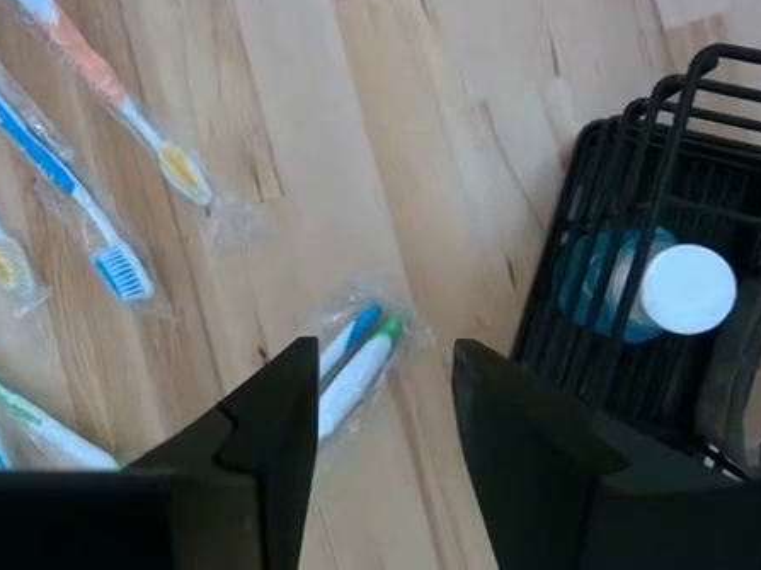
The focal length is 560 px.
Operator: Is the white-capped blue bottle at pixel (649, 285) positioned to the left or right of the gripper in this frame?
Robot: Right.
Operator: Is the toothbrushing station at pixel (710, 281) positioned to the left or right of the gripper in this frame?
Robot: Right.
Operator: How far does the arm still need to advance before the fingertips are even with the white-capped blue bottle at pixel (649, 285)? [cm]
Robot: Approximately 3.2 cm.
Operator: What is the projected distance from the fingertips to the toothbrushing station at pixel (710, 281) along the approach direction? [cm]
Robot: Approximately 3.1 cm.
